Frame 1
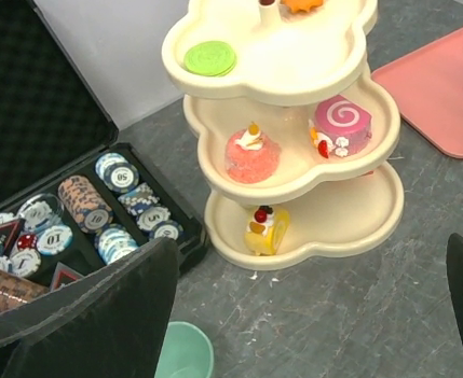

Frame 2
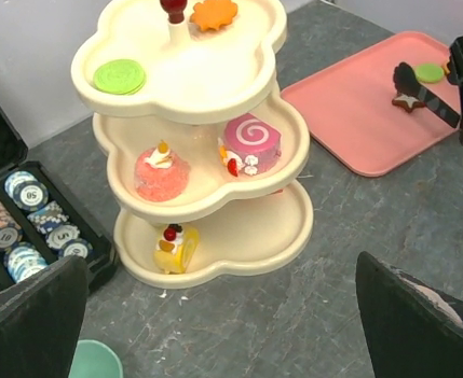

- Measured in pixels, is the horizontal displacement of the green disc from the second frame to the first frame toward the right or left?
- Right.
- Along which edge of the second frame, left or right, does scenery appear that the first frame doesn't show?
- Right.
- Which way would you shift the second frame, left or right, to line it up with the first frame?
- Right.
